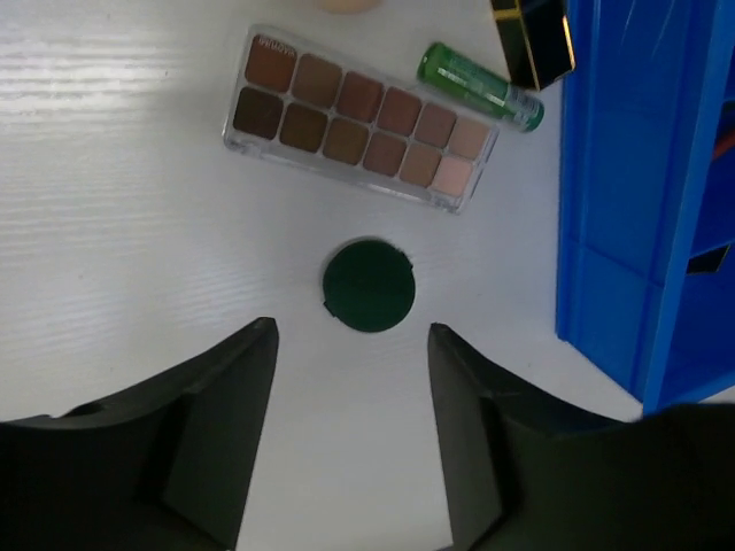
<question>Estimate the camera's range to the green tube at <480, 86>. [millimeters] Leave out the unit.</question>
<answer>213</answer>
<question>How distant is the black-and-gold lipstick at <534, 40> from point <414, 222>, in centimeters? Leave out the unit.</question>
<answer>10.3</answer>
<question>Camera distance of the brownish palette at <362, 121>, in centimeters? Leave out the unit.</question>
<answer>21.3</answer>
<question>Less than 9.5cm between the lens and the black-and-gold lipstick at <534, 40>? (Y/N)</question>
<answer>N</answer>
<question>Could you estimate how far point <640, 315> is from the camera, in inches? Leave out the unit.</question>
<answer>9.4</answer>
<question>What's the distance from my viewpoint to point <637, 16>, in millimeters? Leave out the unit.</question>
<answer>188</answer>
